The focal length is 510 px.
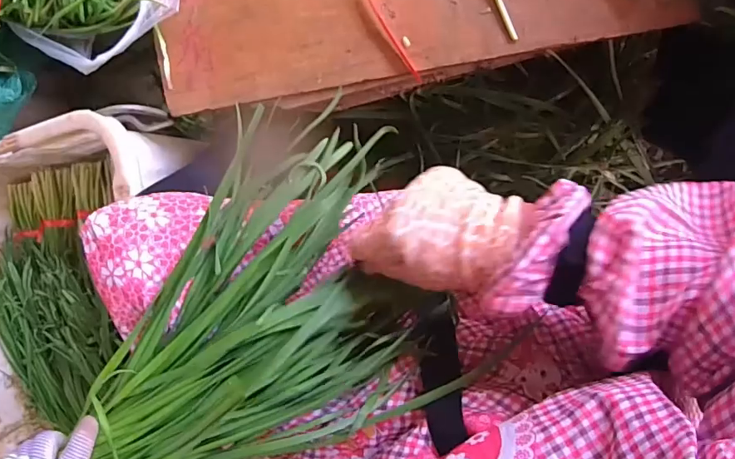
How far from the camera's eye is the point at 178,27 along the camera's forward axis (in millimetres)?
524

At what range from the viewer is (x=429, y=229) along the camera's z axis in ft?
1.114

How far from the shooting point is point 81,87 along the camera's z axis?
85.3 cm

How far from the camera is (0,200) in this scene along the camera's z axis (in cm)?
74.0

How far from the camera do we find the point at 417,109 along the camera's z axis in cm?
69.6

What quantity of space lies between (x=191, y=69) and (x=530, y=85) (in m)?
0.453

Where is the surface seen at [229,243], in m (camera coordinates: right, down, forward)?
(-0.111, 0.013, 0.410)

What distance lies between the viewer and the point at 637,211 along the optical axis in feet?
0.952

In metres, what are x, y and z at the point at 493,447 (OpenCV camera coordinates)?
(0.079, 0.134, 0.286)

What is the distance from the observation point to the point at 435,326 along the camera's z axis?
46.8 cm

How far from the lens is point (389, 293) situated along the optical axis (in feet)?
1.339

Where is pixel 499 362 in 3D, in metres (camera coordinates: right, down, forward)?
(0.112, 0.115, 0.415)

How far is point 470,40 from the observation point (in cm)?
47.0

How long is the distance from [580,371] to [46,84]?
974 mm
